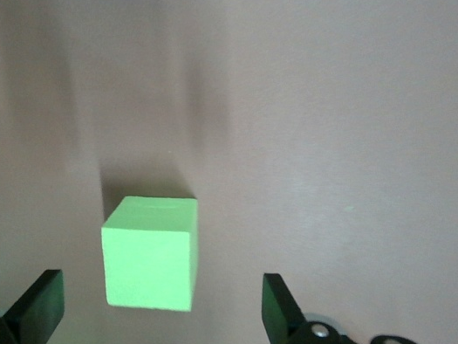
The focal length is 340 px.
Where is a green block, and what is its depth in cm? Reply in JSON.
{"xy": [149, 252], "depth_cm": 21.2}
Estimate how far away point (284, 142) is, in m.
0.256
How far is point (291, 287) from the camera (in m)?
0.284
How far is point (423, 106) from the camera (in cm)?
24.0
